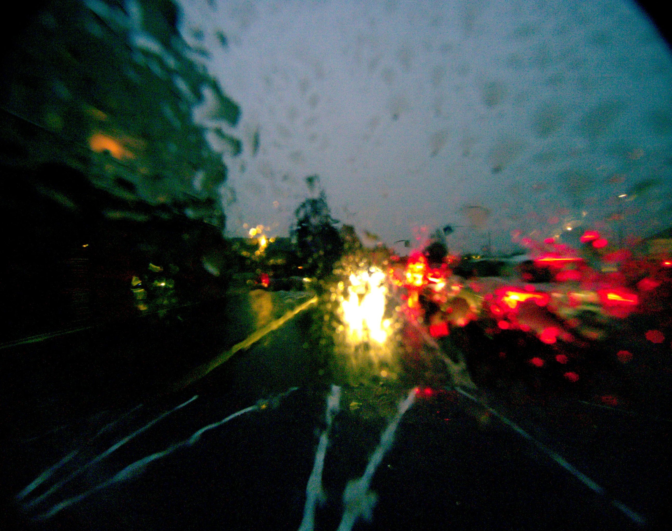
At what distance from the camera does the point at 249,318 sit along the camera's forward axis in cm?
727

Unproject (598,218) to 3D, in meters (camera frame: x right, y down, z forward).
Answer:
(3.82, -0.72, 3.45)

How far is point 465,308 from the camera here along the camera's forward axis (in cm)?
546

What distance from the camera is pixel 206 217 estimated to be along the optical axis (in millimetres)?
10102

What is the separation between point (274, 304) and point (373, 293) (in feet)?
25.5

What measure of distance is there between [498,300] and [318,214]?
3148cm

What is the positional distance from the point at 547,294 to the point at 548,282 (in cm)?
22

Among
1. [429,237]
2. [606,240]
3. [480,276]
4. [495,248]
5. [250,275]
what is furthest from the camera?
[250,275]

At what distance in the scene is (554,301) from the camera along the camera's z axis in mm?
3552

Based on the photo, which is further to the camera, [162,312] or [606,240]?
[162,312]

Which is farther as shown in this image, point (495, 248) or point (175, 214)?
point (495, 248)

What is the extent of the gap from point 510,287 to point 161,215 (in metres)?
9.77

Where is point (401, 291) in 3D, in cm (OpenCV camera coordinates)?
(401, 149, 1479)

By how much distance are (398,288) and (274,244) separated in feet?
158

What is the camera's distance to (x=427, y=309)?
8.71 metres

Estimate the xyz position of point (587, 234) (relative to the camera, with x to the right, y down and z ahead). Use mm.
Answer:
(3653, -488, 3443)

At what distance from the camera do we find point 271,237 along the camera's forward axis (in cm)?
5997

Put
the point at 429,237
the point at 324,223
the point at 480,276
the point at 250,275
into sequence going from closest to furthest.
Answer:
the point at 480,276
the point at 324,223
the point at 429,237
the point at 250,275

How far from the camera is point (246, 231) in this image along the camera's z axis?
17.3 m

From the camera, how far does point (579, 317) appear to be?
138 inches

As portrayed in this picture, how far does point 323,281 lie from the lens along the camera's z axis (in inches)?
1107

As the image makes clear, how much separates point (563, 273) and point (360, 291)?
40.5 feet

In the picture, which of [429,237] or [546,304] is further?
[429,237]
